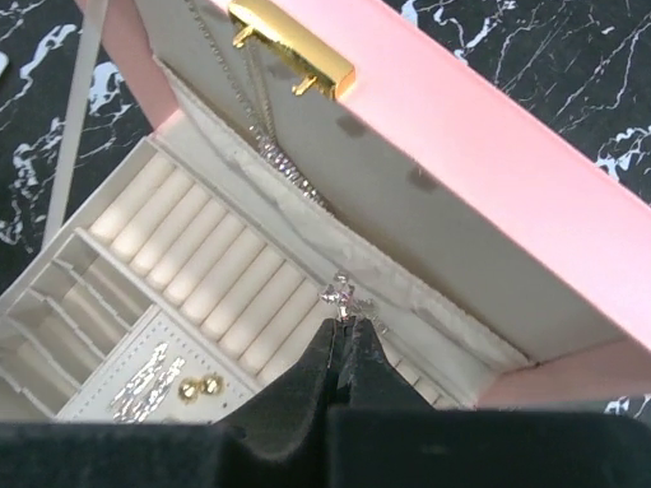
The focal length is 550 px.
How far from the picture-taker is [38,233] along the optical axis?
398 millimetres

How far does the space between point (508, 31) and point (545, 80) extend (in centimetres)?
4.4

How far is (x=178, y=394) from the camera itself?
0.288 m

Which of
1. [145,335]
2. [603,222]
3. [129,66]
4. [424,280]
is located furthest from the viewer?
[145,335]

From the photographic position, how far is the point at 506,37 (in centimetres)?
37.5

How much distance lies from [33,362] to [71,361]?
0.020 m

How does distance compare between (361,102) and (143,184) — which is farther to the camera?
(143,184)

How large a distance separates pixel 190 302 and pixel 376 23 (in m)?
0.212

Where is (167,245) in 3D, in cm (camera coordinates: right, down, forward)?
(-8.6, 0.1, 31.2)

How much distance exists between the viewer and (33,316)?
1.011 feet

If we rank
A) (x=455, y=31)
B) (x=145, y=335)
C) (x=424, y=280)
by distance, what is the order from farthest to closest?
(x=455, y=31)
(x=145, y=335)
(x=424, y=280)

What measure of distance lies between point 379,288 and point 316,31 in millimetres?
149

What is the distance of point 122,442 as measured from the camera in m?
0.034

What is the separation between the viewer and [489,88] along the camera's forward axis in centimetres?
12.3

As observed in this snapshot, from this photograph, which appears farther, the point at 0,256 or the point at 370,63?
the point at 0,256

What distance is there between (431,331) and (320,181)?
0.096 meters

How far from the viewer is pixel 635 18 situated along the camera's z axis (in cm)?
36.5

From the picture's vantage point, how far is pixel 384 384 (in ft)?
0.308

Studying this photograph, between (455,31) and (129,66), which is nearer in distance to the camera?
(129,66)

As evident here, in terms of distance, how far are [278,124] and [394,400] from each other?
155 mm

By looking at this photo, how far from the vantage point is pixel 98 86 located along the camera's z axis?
0.409 meters

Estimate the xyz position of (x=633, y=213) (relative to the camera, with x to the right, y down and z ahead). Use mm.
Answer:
(67, -7, 114)

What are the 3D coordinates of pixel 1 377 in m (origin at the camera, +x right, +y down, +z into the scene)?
(-0.174, 0.073, 0.310)
